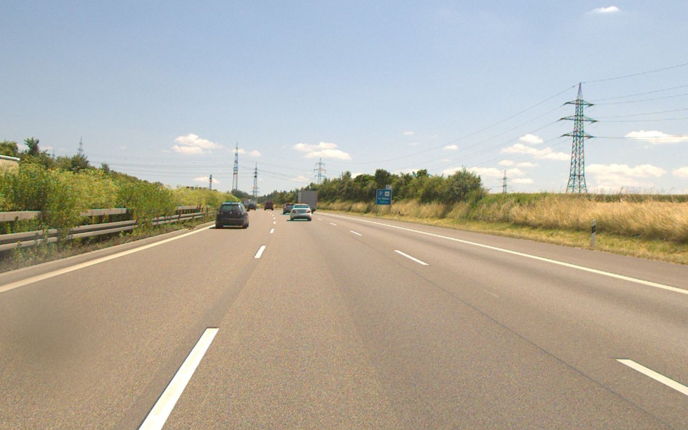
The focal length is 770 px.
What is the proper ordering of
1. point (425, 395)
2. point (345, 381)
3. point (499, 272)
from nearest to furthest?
point (425, 395) < point (345, 381) < point (499, 272)

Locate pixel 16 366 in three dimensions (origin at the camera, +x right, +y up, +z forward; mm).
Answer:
(-2977, -1310, 6947)

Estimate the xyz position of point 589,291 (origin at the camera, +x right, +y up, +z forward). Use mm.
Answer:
(4378, -1302, 13889)

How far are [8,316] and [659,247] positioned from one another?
24.5 metres

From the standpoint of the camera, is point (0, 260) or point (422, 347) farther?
point (0, 260)

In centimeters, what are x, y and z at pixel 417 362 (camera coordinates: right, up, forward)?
(70, -134, 740)

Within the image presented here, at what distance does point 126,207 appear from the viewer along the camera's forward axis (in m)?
27.6

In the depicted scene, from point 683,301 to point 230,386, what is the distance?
904cm

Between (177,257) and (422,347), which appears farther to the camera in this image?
(177,257)

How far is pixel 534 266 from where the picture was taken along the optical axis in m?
19.3

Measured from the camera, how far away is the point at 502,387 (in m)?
6.49

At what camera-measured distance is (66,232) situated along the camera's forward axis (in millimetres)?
19045

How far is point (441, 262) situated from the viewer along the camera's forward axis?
20156mm

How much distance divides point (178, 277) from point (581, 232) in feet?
85.7

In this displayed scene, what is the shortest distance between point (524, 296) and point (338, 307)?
11.8 feet

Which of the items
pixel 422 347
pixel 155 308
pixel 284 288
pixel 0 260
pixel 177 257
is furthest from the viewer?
pixel 177 257

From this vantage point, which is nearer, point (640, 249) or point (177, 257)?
point (177, 257)

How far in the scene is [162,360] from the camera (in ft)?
24.1

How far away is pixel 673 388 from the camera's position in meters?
6.58

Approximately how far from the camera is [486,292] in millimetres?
13442

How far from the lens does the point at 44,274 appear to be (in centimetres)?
1525

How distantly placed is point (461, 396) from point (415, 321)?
390cm

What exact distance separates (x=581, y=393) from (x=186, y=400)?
10.4 feet
